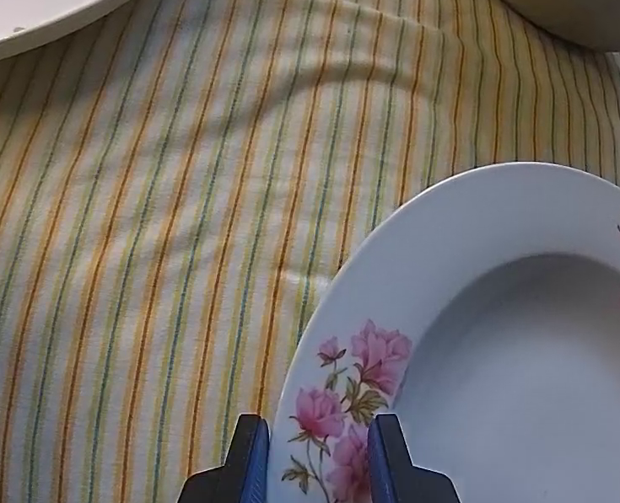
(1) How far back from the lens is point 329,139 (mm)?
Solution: around 176 millimeters
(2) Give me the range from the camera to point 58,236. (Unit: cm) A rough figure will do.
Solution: around 14 centimeters
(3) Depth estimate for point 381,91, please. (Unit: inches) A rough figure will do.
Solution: around 7 inches
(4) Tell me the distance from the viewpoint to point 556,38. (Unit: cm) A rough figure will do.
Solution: around 23 centimeters
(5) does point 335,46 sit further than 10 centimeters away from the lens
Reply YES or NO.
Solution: YES
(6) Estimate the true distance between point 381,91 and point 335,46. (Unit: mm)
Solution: around 24 millimeters
